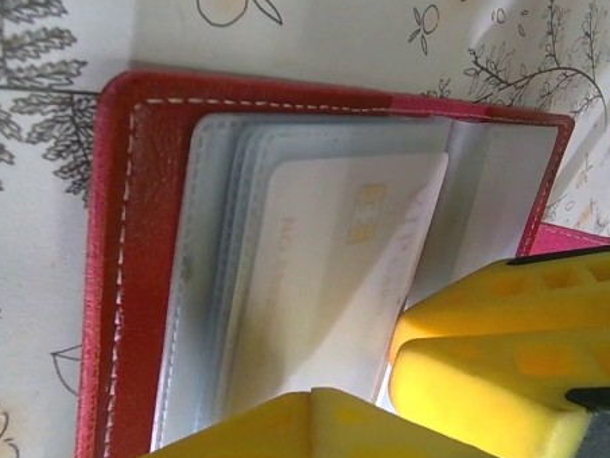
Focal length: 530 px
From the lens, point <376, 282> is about 11.0 cm away.
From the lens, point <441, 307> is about 12.3 cm away.
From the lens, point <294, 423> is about 7.8 cm away.
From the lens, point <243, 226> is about 7.4 cm away.
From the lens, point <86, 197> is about 6.8 cm away.
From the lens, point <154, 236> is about 6.9 cm away.
